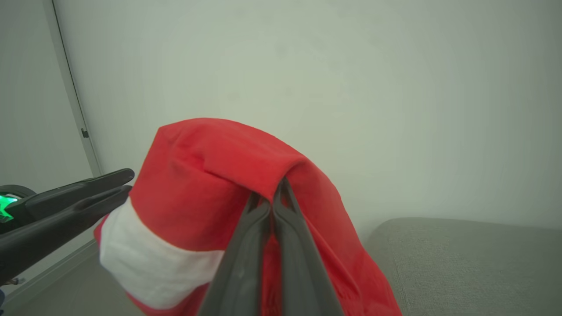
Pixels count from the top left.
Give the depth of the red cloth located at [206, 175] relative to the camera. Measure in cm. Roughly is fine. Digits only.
11

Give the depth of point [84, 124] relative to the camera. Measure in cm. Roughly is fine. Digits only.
77

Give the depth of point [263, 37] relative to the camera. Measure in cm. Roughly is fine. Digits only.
49

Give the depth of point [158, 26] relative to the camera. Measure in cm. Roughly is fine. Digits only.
55

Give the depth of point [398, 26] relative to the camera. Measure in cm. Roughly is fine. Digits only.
41

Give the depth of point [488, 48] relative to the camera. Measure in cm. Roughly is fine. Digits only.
38

